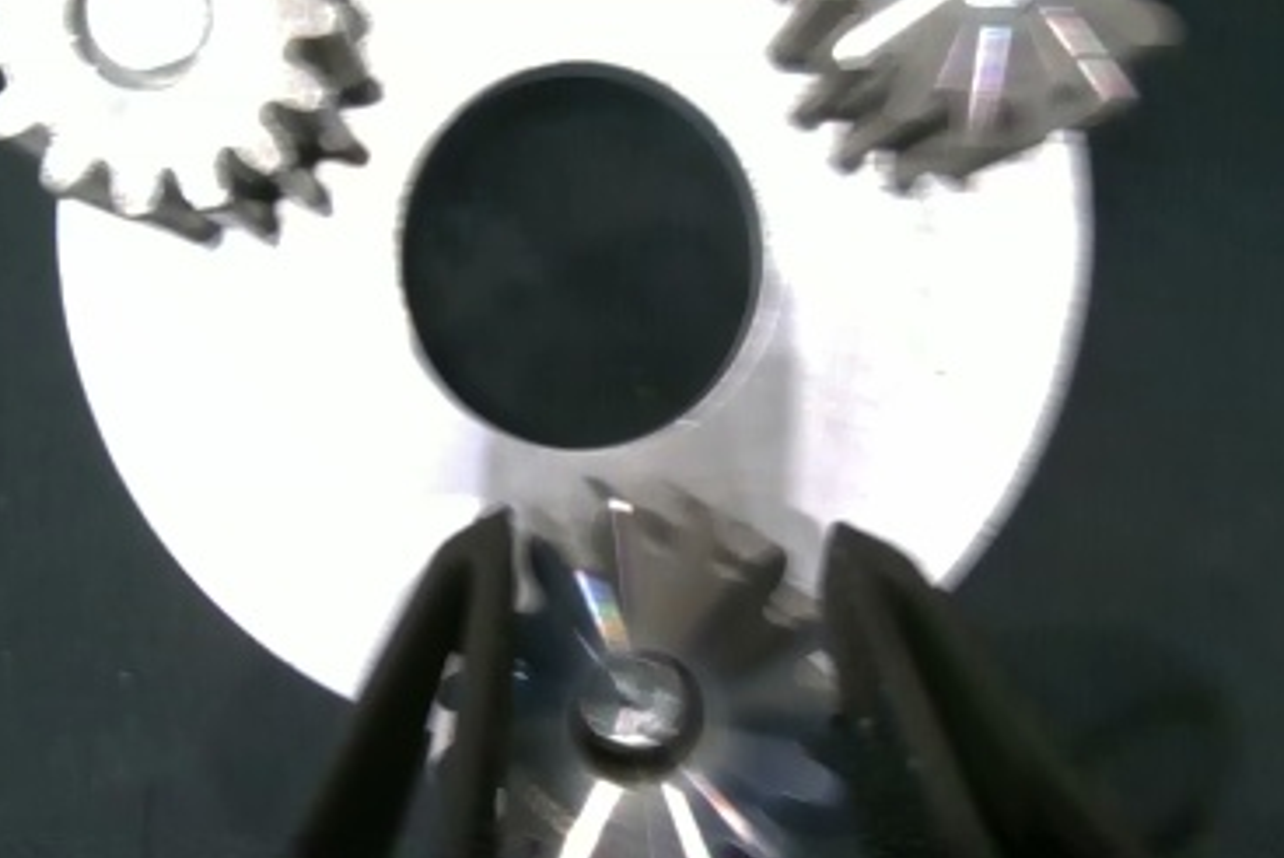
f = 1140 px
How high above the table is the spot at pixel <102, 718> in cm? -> It's 0.0 centimetres up.
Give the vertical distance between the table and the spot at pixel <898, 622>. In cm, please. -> Its height is 6.4 centimetres.
